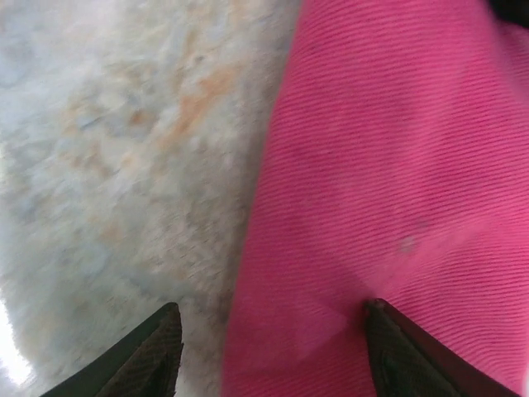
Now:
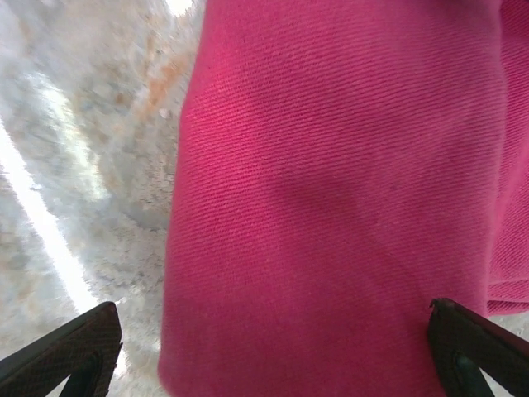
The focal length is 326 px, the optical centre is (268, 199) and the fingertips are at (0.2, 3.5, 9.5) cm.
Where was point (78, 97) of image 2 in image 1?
[74, 108]
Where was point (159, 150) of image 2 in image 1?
[182, 192]
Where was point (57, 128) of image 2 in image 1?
[32, 153]
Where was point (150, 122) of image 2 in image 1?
[175, 154]
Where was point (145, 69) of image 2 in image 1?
[179, 78]
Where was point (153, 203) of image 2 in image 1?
[166, 263]
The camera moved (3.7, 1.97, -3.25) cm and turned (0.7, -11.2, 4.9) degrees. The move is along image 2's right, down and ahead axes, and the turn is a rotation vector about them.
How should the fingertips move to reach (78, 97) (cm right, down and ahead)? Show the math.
Match in image 1: (74, 108)
Lens distortion: small
Corrected for the turn = (74, 108) rotated by (-0.7, 11.2, -4.9) degrees = (147, 133)
Parallax in x = 147 - 78 = 69 px
Pixels from centre = 147 - 268 = -121 px
Depth = (focal length * move right - pixels from centre * move ahead) / parallax = (326 * 3.7 - (-121) * (-3.25)) / 69 = (1206.2 - 393.25) / 69 = 812.95 / 69 = 11.8 cm
Right of the camera = (x - centre x) * depth / focal length = (78 - 268) * 11.8 / 326 = -6.9 cm
Down from the camera = (y - centre y) * depth / focal length = (97 - 199) * 11.8 / 326 = -3.7 cm
Offset = (right, down, depth) - fingertips = (-6.9, -3.7, 11.8) - (0.2, 3.5, 9.5) = (-7.1, -7.2, 2.3) cm
Would the fingertips close on that exact spot? no
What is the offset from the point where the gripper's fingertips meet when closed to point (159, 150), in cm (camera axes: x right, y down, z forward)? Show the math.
Match in image 1: (182, 192)
Lens distortion: small
Corrected for the turn = (182, 192) rotated by (-0.7, 11.2, -4.9) degrees = (247, 201)
Parallax in x = 247 - 159 = 88 px
Pixels from centre = 247 - 268 = -21 px
Depth = (focal length * move right - pixels from centre * move ahead) / parallax = (326 * 3.7 - (-21) * (-3.25)) / 88 = (1206.2 - 68.25) / 88 = 1137.95 / 88 = 12.9 cm
Right of the camera = (x - centre x) * depth / focal length = (159 - 268) * 12.9 / 326 = -4.3 cm
Down from the camera = (y - centre y) * depth / focal length = (150 - 199) * 12.9 / 326 = -1.9 cm
Offset = (right, down, depth) - fingertips = (-4.3, -1.9, 12.9) - (0.2, 3.5, 9.5) = (-4.5, -5.4, 3.4) cm
Would the fingertips close on that exact spot? no
